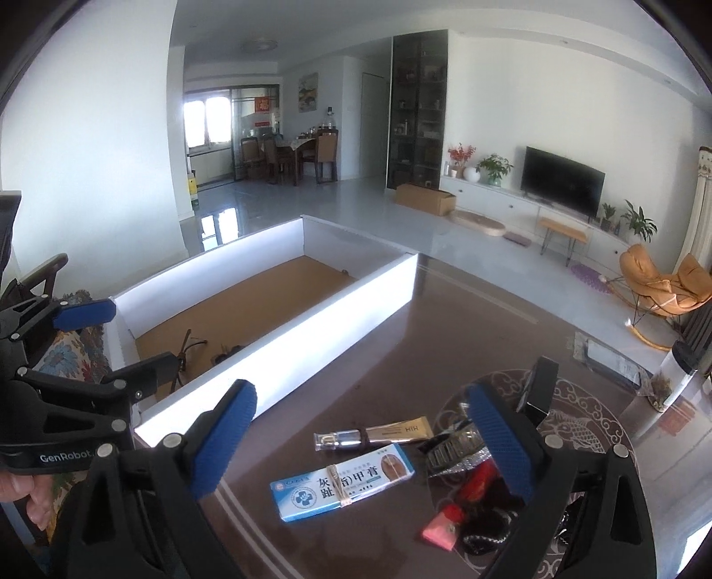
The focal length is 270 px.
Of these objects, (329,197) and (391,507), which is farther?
(329,197)

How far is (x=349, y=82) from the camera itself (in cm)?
329.9

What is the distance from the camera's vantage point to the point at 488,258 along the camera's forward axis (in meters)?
1.96

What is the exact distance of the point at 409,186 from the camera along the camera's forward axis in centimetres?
282.5

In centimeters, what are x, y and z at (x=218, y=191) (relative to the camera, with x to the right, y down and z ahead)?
(-247.3, -198.1, 397.5)

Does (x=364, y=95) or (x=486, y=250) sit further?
(x=364, y=95)

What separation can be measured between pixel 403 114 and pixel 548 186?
196.0 centimetres

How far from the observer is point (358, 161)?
414.3 cm

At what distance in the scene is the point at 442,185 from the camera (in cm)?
282.9

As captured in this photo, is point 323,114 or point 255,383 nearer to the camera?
point 255,383

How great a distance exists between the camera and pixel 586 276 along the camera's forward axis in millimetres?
1803

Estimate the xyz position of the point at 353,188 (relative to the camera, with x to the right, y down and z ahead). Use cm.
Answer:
(-10.8, -168.4, 367.1)

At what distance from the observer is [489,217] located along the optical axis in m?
2.56

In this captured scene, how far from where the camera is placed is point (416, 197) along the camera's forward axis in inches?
109.81

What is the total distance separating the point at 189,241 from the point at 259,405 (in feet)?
8.52

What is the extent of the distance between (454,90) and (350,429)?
3.36 m

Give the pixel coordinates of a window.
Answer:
(209,120)

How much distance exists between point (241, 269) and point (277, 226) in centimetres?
12.5
